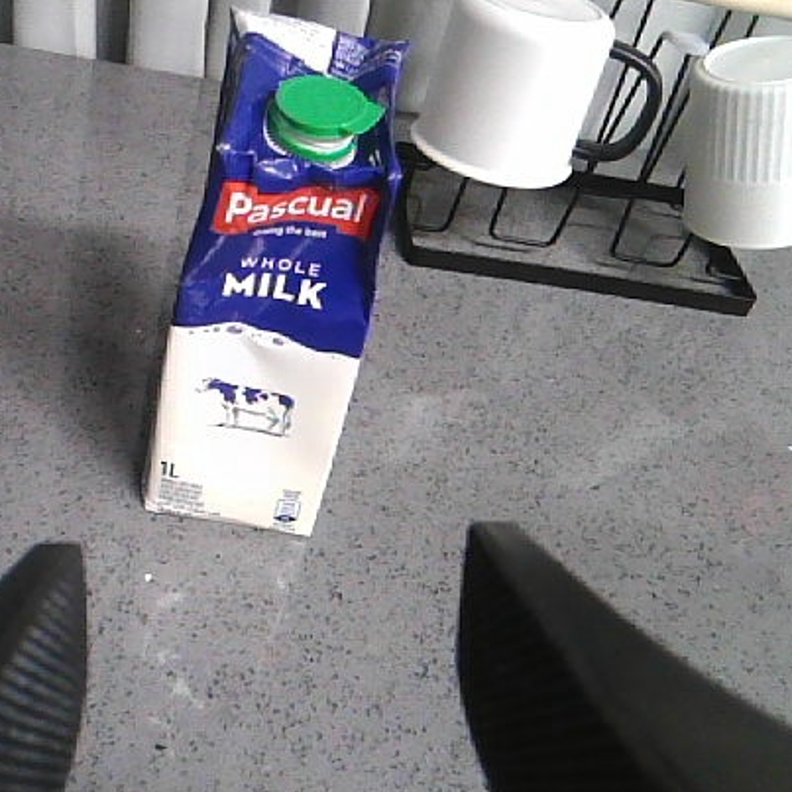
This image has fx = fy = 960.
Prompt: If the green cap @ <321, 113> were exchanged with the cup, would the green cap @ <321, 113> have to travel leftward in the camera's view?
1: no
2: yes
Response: 1: no

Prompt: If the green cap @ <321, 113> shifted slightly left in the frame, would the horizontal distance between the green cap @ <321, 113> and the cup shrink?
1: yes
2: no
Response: 2: no

